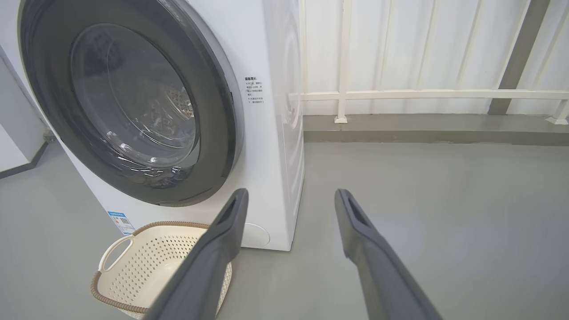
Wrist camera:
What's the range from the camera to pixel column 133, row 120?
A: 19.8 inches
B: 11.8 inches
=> A
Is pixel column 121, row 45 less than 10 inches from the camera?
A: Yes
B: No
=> B
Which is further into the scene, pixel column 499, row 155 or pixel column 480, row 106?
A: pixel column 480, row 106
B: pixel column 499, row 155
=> A
